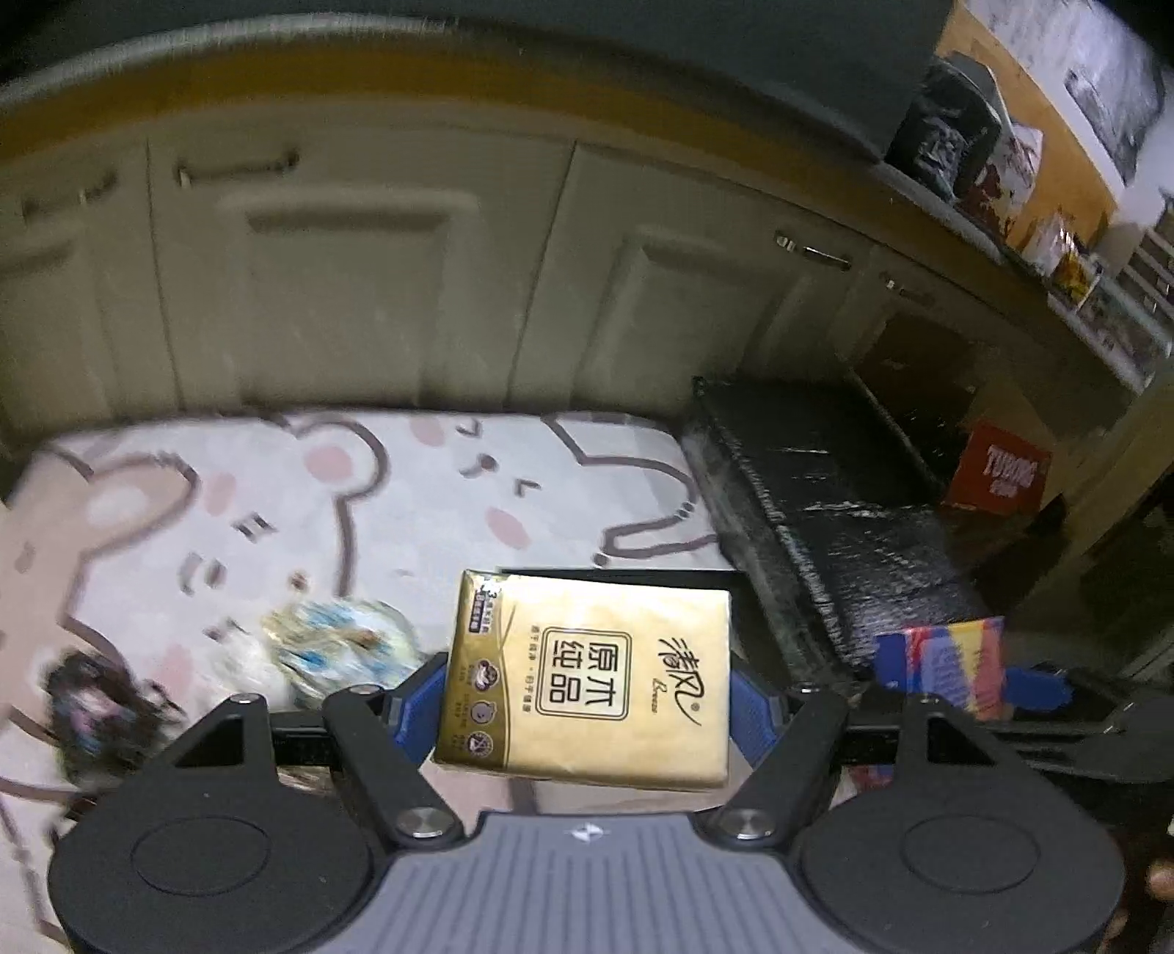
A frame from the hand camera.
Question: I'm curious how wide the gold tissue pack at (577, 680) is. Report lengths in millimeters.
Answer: 68 millimeters

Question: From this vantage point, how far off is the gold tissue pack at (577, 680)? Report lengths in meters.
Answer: 0.126 meters

